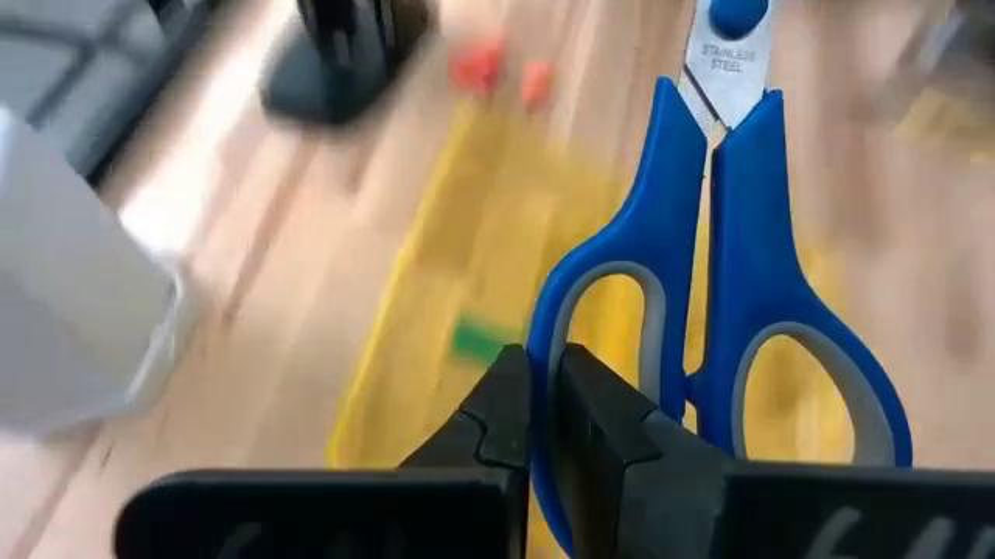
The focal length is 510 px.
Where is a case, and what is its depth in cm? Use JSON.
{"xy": [465, 233], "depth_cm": 33.1}
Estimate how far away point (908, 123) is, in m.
0.362
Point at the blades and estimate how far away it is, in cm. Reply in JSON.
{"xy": [728, 62], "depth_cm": 10.1}
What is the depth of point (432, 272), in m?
0.320
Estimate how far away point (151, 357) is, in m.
0.274
